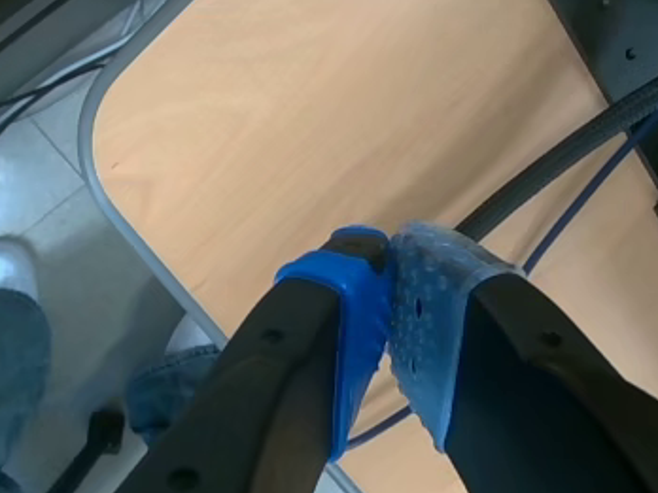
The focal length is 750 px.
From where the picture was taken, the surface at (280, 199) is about 15.0 inches away.
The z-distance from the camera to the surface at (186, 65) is 14.0 inches.
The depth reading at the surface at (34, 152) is 41.9 inches.
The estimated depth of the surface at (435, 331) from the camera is 4.4 inches.
